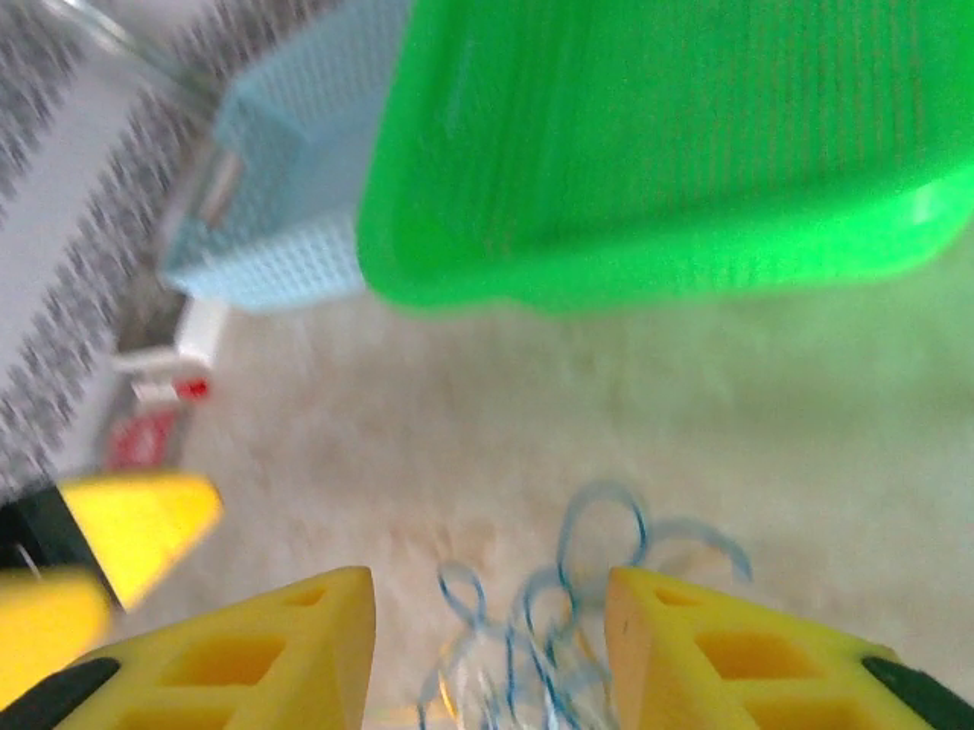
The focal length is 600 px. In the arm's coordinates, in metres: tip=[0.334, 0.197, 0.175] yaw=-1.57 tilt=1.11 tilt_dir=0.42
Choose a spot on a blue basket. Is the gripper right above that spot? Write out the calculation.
Blue basket: pixel (265, 242)
Where the gripper would land: (785, 651)
Gap right in the picture ≈ -0.231 m
Gap up in the picture ≈ 0.243 m
Picture right, in the arm's axes = (cos(yaw), sin(yaw)) = (cos(-1.57), sin(-1.57)) = (0.001, -1.000)
Picture up, in the arm's axes = (-sin(yaw), cos(yaw)) = (1.000, 0.001)
Move = gap right × picture right + gap up × picture up = -0.231 × (0.001, -1.000) + 0.243 × (1.000, 0.001) = (0.243, 0.231) m
New position = tip + move = (0.334, 0.197) + (0.243, 0.231) = (0.577, 0.428) m
Distance to move = √(0.243² + 0.231²) = 0.335 m
Lined up (within 0.02 m)? 0.335 ≥ 0.02, so no
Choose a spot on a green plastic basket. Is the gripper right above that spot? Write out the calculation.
Green plastic basket: pixel (583, 152)
Where the gripper would land: (785, 651)
Gap right in the picture ≈ -0.044 m
Gap up in the picture ≈ 0.259 m
Picture right, in the arm's axes = (cos(yaw), sin(yaw)) = (cos(-1.57), sin(-1.57)) = (0.001, -1.000)
Picture up, in the arm's axes = (-sin(yaw), cos(yaw)) = (1.000, 0.001)
Move = gap right × picture right + gap up × picture up = -0.044 × (0.001, -1.000) + 0.259 × (1.000, 0.001) = (0.259, 0.044) m
New position = tip + move = (0.334, 0.197) + (0.259, 0.044) = (0.593, 0.241) m
Distance to move = √(0.259² + 0.044²) = 0.263 m
Lined up (within 0.02 m)? 0.263 ≥ 0.02, so no
